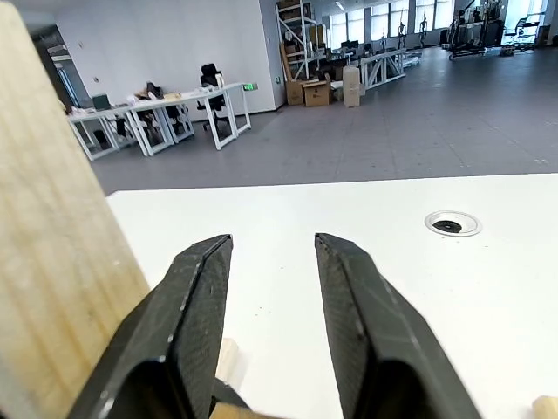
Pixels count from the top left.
Input: Find the depth of pixel (463,312). I need it in metres.
Output: 0.229 m
Input: is pixel (192,303) closer than 0.1 m to the camera
Output: Yes
Input: Work out how far pixel (463,312) is from pixel (192,303). I need it in metres.
Output: 0.253 m
Input: Camera-to-pixel (508,319) range, in metres?
Output: 0.216 m
Input: Depth to pixel (499,186), please. I need it in metres.
Output: 0.361 m
Input: what depth is pixel (478,349) at
I need it in metres.
Output: 0.202 m
Input: What's the distance from my viewpoint to pixel (506,292), in metres?
Output: 0.235 m
Input: Find the depth of pixel (547,194). I need it in metres.
Output: 0.326 m
